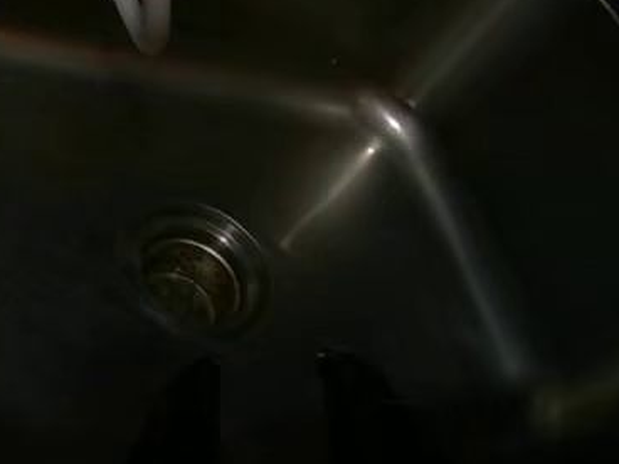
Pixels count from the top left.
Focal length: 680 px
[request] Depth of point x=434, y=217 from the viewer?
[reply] Point x=434, y=217 sits about 533 millimetres away.
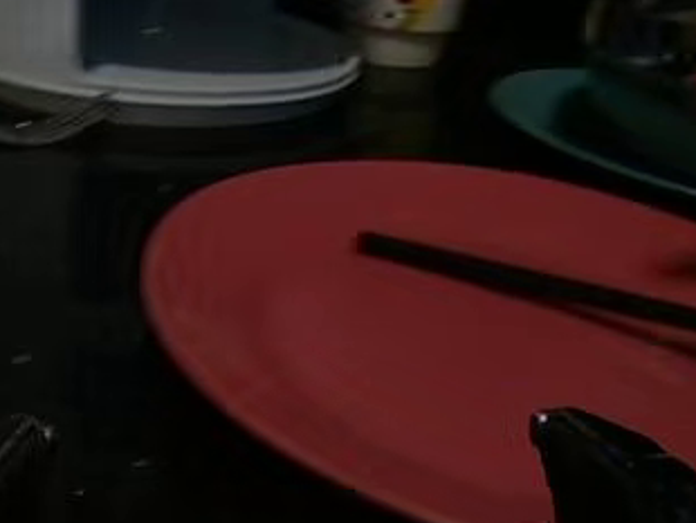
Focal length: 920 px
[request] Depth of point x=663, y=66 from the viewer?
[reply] Point x=663, y=66 sits about 398 millimetres away.
